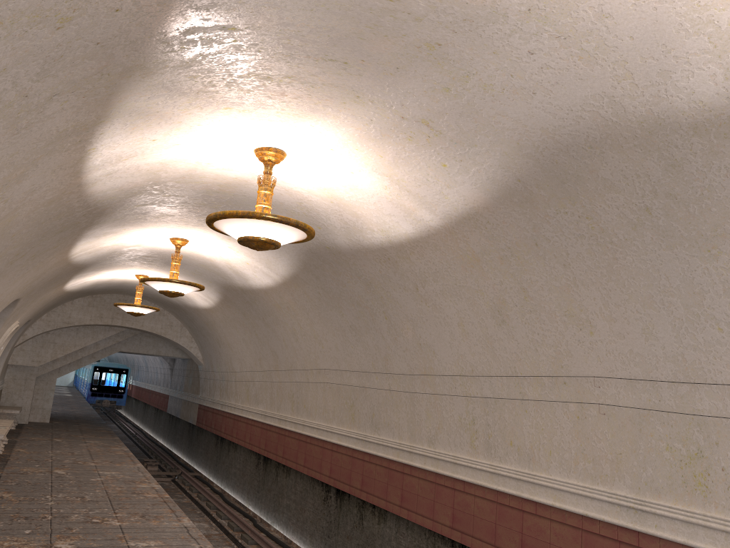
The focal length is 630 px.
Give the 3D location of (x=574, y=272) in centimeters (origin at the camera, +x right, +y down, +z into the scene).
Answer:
(174, -1, 526)

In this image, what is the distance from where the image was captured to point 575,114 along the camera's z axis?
4101mm

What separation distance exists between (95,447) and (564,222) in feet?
43.6

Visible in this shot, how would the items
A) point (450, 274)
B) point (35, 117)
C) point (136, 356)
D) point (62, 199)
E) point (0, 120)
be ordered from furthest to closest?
point (136, 356), point (450, 274), point (62, 199), point (35, 117), point (0, 120)

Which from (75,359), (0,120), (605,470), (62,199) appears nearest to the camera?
(0,120)

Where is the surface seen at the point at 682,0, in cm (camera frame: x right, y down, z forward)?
(155, -133, 308)

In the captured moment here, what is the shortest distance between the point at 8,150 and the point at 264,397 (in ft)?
35.7

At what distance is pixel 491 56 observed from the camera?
389 cm

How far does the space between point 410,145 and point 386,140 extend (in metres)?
0.21

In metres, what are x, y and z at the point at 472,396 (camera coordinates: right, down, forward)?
(1.21, 1.38, 7.15)

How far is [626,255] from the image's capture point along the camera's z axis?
4.74m

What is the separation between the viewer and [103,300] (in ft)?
60.9

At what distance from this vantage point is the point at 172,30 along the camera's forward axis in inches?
134

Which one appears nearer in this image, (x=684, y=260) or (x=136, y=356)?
(x=684, y=260)

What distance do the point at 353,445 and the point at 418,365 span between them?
7.97ft

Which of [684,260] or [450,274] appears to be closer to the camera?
[684,260]

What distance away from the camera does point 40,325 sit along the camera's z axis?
17753mm

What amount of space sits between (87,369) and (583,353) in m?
40.6

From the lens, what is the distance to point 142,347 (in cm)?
2121

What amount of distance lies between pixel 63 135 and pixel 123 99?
502 millimetres

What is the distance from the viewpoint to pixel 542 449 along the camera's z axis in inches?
241

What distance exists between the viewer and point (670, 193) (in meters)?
4.14
